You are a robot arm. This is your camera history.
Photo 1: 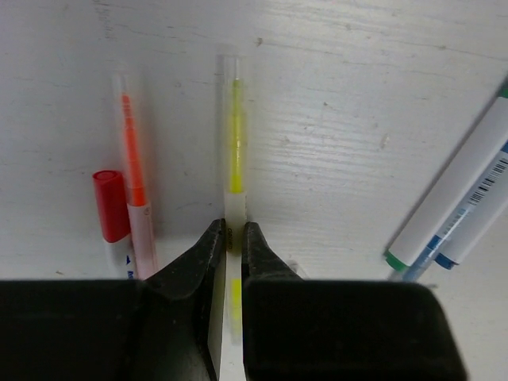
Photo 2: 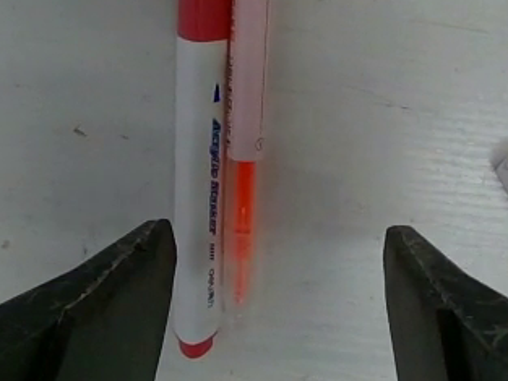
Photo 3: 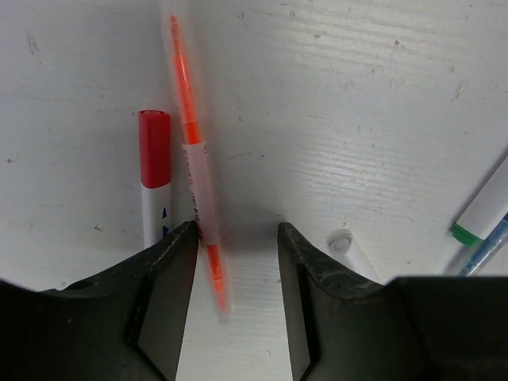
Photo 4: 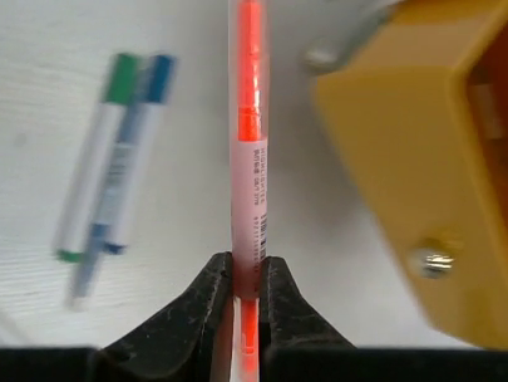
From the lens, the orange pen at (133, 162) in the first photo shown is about 13.0 cm away.
